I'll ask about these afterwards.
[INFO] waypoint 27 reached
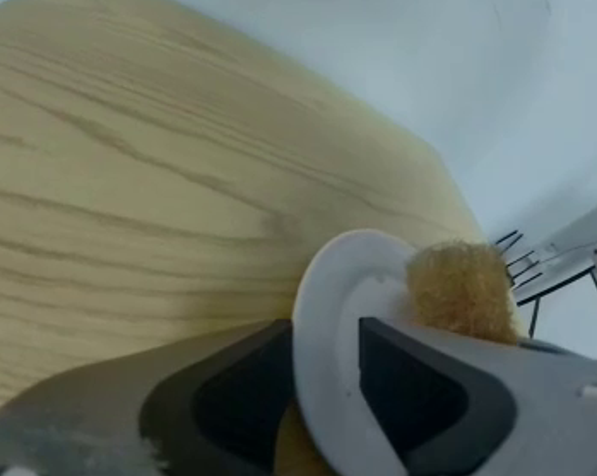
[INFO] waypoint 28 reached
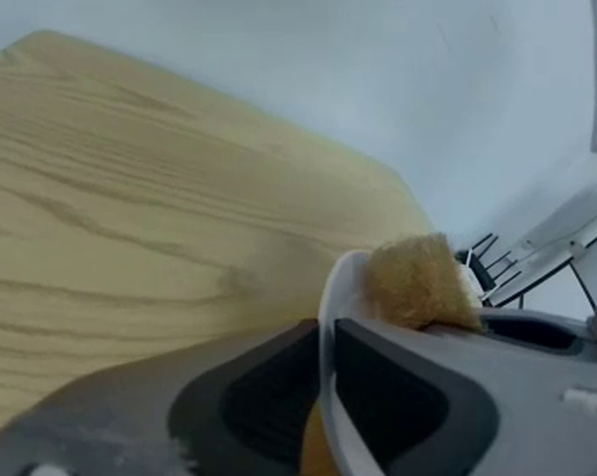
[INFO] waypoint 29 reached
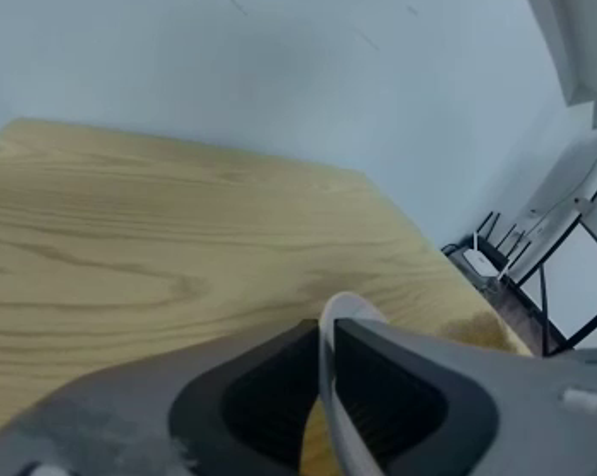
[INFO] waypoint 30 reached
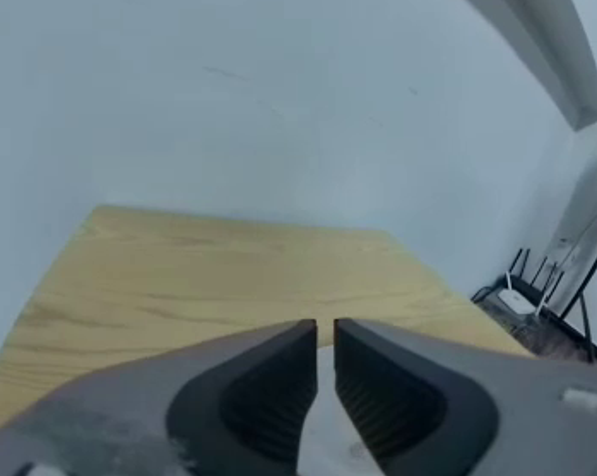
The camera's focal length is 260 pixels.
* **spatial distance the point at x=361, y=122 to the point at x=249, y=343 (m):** 0.456
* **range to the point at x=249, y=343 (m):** 0.088
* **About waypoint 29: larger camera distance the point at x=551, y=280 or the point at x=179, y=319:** point at x=551, y=280
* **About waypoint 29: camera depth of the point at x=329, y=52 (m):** 0.318
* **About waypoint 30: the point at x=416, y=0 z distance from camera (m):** 0.331
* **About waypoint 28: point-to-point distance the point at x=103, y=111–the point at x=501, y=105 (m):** 0.674
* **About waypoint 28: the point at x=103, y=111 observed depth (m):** 0.163
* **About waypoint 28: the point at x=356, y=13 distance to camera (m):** 0.228
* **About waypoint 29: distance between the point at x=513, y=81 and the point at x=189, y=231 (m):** 0.886
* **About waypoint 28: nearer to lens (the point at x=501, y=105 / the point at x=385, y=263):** point at x=385, y=263
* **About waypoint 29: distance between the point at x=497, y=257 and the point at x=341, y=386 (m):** 1.289
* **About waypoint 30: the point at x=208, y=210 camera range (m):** 0.425
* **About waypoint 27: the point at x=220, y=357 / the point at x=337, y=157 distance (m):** 0.178
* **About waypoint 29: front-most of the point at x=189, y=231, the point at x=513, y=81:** point at x=189, y=231
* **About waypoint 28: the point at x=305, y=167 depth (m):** 0.280
